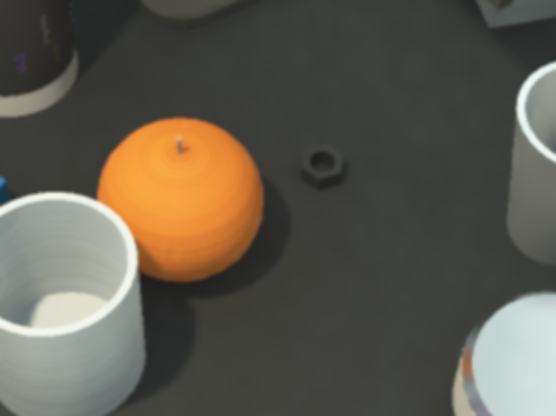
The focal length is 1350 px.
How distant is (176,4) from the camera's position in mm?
720

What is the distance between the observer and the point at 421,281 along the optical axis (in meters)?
0.634

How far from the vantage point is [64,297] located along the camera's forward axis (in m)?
0.618

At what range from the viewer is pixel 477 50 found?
0.723 metres

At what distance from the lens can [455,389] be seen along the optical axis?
1.929 ft
